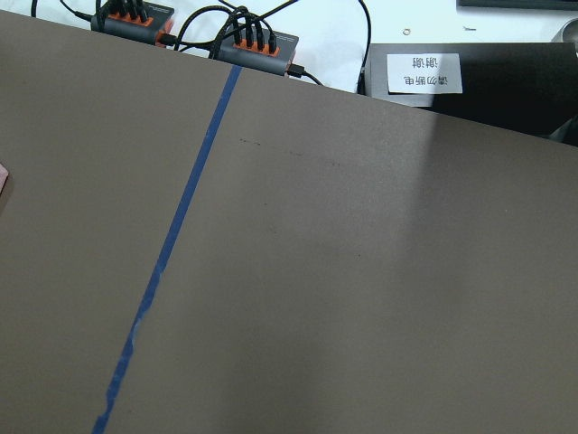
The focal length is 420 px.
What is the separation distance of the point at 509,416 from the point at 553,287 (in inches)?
4.64

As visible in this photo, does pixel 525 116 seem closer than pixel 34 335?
No

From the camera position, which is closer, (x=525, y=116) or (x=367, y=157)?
(x=367, y=157)

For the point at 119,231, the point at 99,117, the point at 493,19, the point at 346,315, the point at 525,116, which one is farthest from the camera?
the point at 493,19

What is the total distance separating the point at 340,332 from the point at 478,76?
316 millimetres

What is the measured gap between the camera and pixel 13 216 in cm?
40.9

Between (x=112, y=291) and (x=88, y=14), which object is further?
(x=88, y=14)

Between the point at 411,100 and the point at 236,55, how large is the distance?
8.77 inches

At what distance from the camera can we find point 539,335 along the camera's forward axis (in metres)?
0.360

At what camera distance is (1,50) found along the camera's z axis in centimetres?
45.7

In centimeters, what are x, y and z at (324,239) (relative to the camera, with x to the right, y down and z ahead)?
(3.2, 2.2, 38.9)

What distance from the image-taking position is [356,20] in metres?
0.560

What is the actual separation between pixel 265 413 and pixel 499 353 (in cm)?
20.7

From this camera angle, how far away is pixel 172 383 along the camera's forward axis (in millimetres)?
364

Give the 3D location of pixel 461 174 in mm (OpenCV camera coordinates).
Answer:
(163, -40, 399)

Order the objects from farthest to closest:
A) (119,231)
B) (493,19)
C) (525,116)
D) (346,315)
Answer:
(493,19) → (525,116) → (119,231) → (346,315)

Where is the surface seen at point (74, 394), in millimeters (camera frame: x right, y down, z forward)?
(-189, 157, 366)

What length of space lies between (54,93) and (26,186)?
0.104 meters

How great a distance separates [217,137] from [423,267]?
234 mm

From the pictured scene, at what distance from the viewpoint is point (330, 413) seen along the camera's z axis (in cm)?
35.3

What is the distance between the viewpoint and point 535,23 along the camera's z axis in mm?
548

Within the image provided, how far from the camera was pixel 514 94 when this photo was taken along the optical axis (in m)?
0.459

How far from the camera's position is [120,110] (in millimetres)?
432
